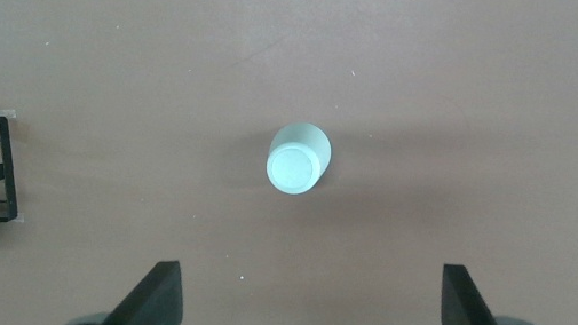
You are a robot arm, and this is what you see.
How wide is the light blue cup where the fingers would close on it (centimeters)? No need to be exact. 6 cm.
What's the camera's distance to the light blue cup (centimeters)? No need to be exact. 46 cm.
